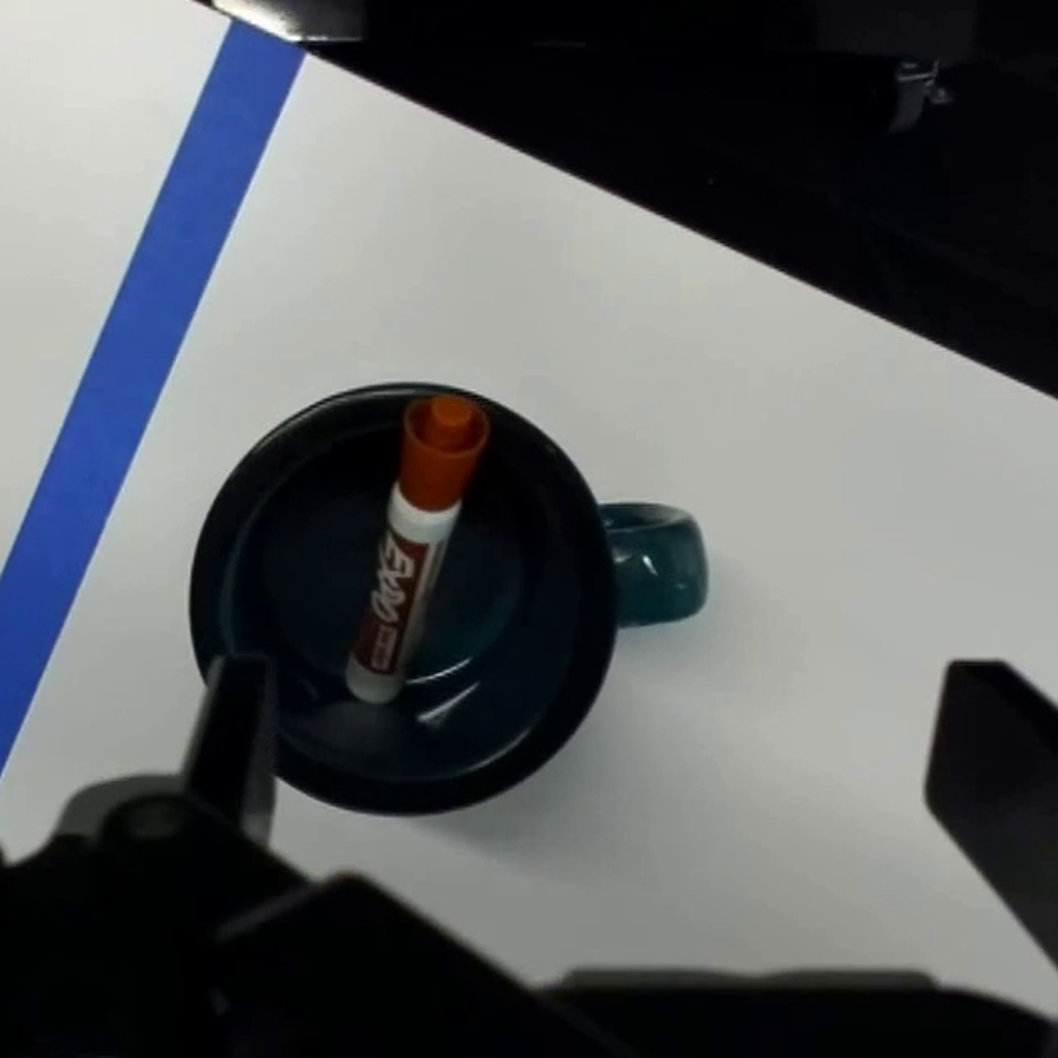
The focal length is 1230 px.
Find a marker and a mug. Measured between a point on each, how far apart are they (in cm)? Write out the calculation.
Marker: at (445, 420), depth ≈ 27.1 cm
Mug: at (570, 570), depth ≈ 29.7 cm
Gap in the image plane ≈ 4.6 cm
Depth gap = 29.7 - 27.1 = 2.6 cm
Total distance = √(gap in the image plane² + depth gap²) = √(4.6² + 2.6²) = 5.3 cm
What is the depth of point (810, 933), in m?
0.403
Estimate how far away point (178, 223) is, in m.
0.370
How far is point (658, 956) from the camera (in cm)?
40.4
